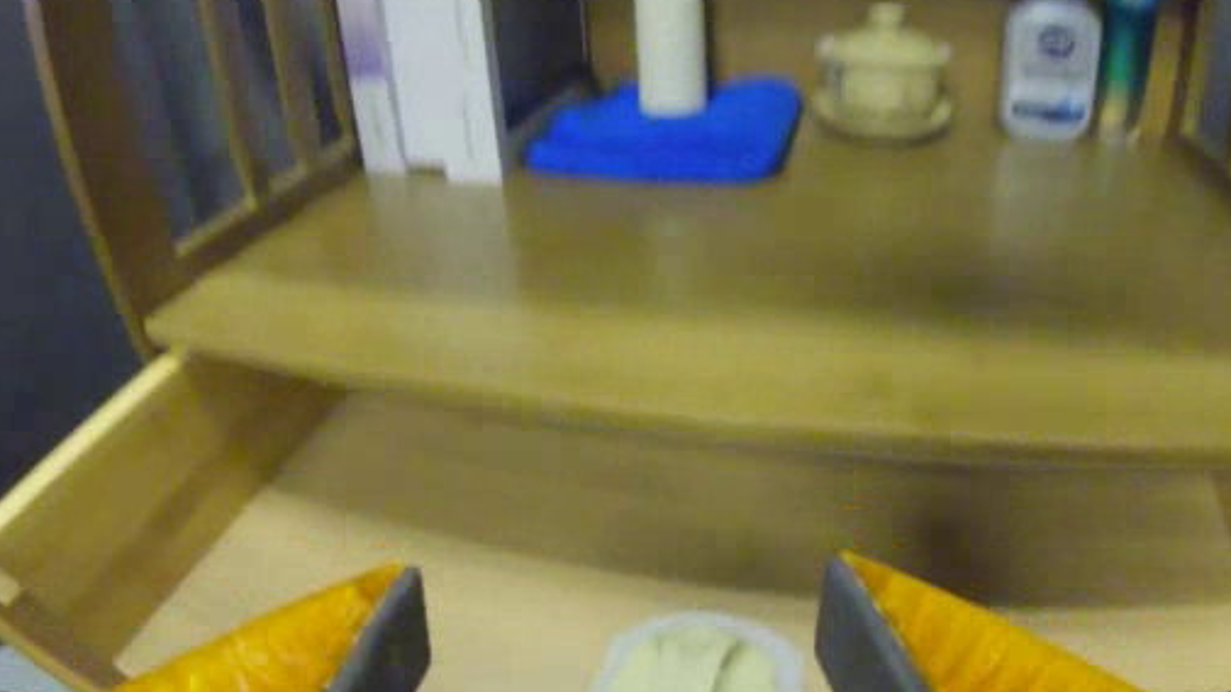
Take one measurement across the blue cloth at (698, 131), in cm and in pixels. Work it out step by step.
Actual span ≈ 14.7 cm
Edge pixels: (536, 140), (794, 127)
Span in the image = √((794 − 536)² + (140 − 127)²) = 258 px
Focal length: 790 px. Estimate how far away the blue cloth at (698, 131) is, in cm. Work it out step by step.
Depth = focal length × actual span / span in the image = 790 × 14.7 / 258 = 45.0 cm
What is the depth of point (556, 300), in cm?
30.6
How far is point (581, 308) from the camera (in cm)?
30.1
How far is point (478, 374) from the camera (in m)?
0.262
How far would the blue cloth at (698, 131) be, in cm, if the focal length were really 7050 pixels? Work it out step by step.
Depth = focal length × actual span / span in the image = 7050 × 14.7 / 258 = 401.7 cm
